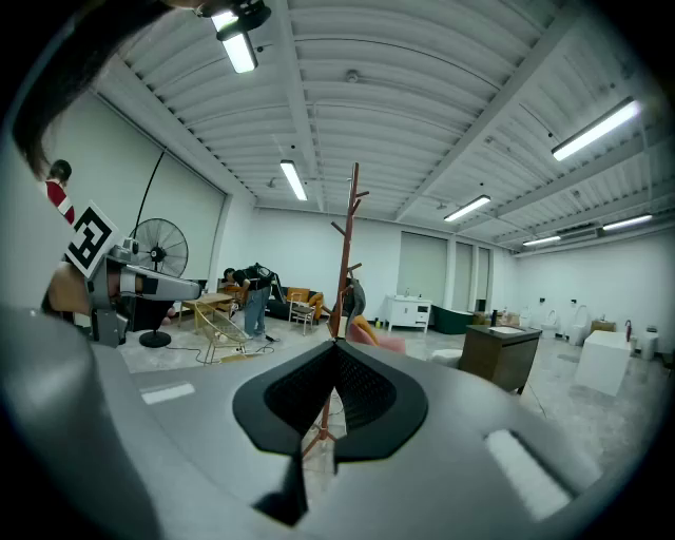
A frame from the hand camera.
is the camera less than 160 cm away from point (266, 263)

no

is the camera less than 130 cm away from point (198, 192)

no

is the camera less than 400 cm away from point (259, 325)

yes

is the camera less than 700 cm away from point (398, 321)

yes

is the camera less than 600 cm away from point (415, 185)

yes

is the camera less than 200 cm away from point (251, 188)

no

